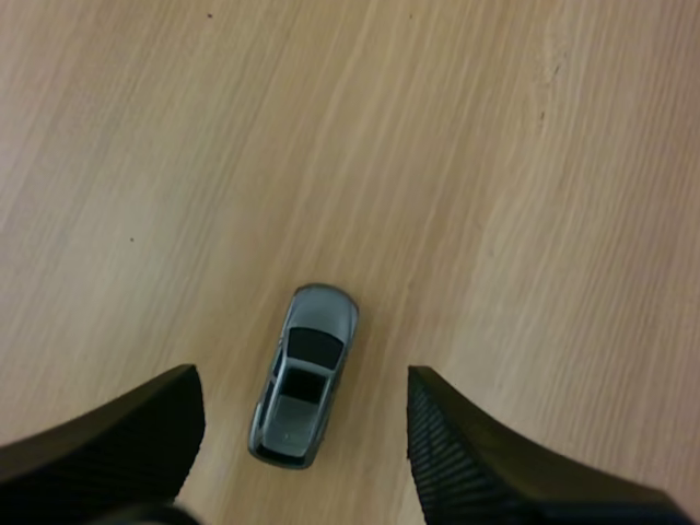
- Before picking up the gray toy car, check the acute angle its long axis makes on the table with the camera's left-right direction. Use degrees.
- 72 degrees
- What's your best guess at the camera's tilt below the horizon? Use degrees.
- 83 degrees
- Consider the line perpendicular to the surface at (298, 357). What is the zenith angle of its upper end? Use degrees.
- 16 degrees
